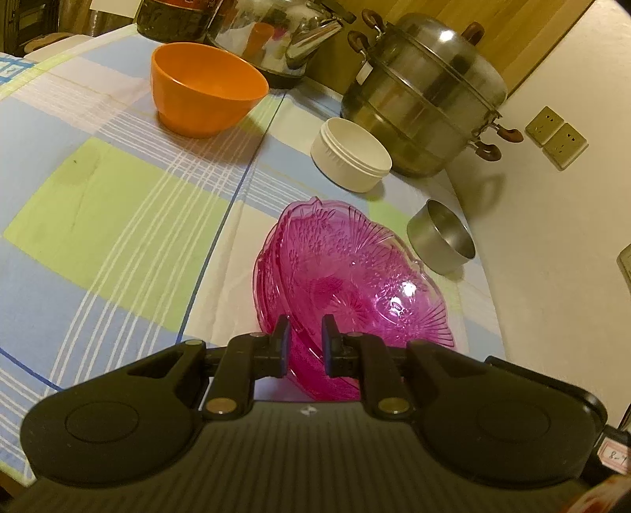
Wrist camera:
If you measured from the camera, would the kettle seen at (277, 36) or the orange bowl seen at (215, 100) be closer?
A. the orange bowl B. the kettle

A

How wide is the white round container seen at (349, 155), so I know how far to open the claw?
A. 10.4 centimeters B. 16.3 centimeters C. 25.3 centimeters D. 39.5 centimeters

A

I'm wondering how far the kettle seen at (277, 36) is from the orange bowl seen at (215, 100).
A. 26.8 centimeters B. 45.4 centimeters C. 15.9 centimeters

A

